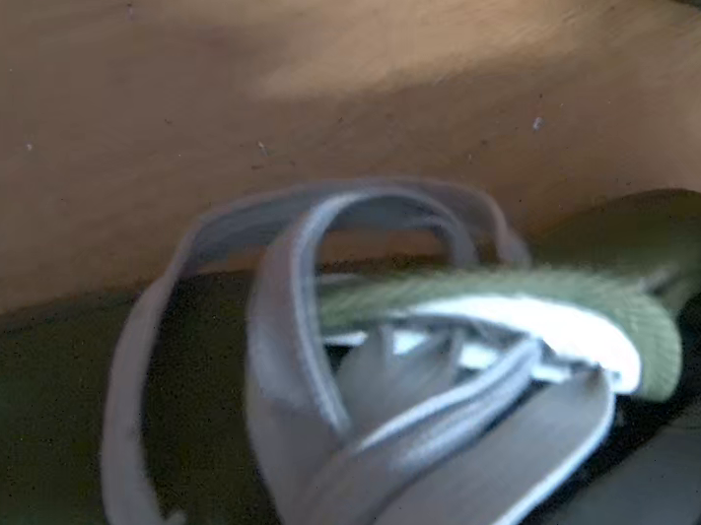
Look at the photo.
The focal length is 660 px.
the surface at x=591, y=128 depth: 21.5 cm
the surface at x=166, y=151-the surface at x=485, y=125 closer to camera: the surface at x=166, y=151
the surface at x=416, y=103 ↔ the surface at x=485, y=125 distance: 2.4 cm
the surface at x=416, y=103 rearward offset from the surface at x=8, y=117: 3.1 cm
the surface at x=126, y=245 z-depth: 17.3 cm
d(the surface at x=74, y=162, the surface at x=166, y=151): 2.1 cm
